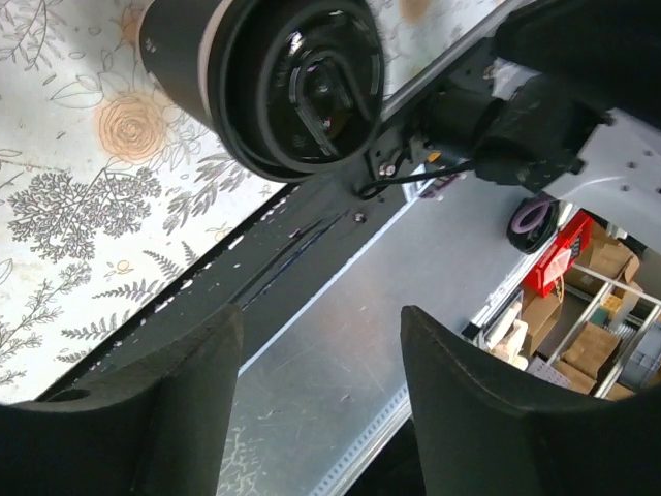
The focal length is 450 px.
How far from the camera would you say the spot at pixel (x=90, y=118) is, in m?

0.245 m

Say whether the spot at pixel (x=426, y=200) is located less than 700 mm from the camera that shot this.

Yes

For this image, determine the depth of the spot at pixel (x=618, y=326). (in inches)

147.0 in

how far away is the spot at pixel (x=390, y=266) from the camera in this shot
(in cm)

53.0 cm

